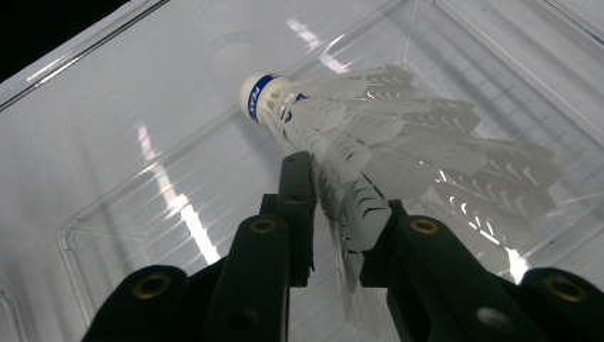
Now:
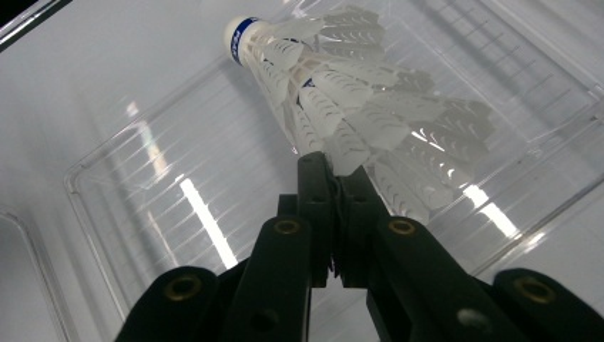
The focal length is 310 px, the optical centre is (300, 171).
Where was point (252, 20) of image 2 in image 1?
[272, 77]
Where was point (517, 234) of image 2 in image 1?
hidden
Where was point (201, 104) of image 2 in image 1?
[209, 158]
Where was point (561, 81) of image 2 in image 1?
[595, 154]
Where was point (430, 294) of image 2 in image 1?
on the gripper
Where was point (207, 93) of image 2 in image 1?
[216, 146]
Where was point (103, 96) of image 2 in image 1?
[105, 142]
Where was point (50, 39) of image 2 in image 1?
[54, 79]
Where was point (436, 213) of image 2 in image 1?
hidden
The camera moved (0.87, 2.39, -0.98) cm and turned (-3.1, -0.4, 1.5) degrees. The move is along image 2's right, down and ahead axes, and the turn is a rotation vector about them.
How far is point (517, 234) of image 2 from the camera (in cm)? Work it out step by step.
Same point in image 1: hidden, so can't triangulate
Depth: about 13.6 cm
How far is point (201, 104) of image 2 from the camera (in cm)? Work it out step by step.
Same point in image 1: (209, 158)
Lens distortion: small
With the camera's turn undone = (209, 158) rotated by (3.1, 0.4, -1.5) degrees = (211, 144)
Parallax in y = 144 - 104 = 40 px
Pixels from centre = 144 - 171 = -27 px
Depth = (focal length * move down - pixels from centre * move ahead) / parallax = (310 * 2.39 - (-27) * (-0.98)) / 40 = (740.9 - 26.46) / 40 = 714.44 / 40 = 17.9 cm
